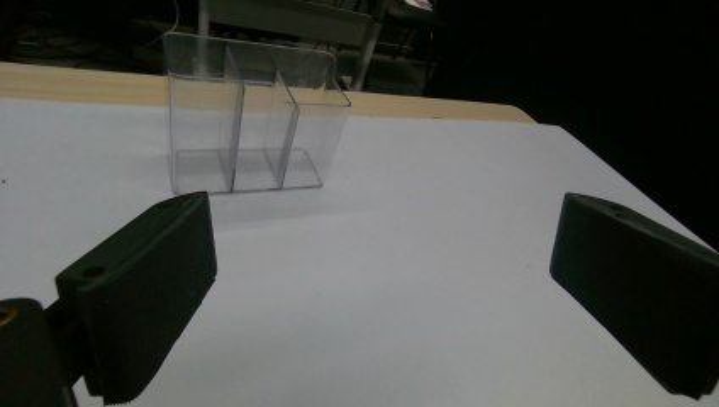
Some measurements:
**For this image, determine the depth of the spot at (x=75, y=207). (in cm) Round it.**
I'd say 24 cm.

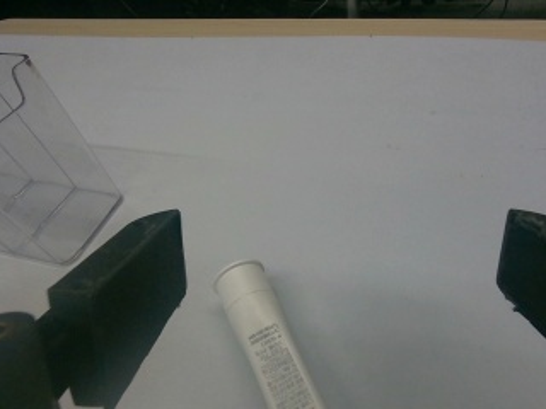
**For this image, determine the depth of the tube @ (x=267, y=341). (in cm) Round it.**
I'd say 15 cm.

